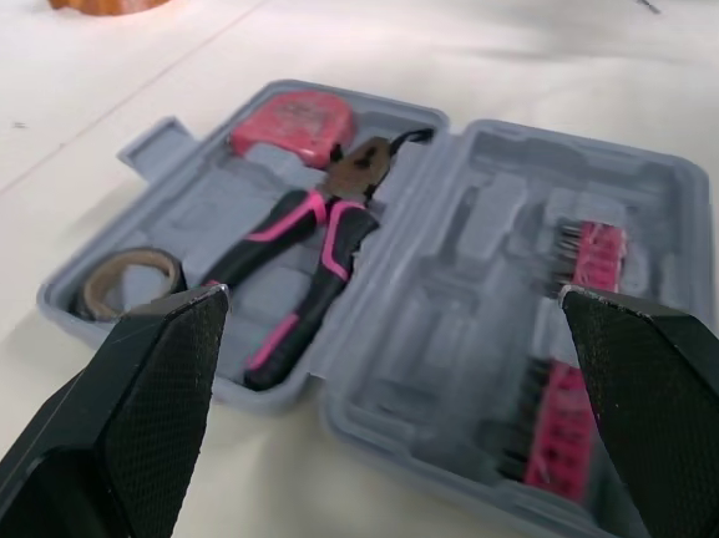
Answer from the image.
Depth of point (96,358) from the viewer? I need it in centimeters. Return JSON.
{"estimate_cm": 6.6}
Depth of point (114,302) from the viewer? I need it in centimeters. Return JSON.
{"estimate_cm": 20.4}
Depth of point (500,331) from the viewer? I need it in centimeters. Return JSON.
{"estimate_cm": 19.4}
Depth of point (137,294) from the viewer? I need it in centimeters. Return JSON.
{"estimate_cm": 20.6}
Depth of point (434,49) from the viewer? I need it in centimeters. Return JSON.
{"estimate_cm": 37.6}
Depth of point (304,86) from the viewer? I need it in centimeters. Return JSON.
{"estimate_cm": 30.1}
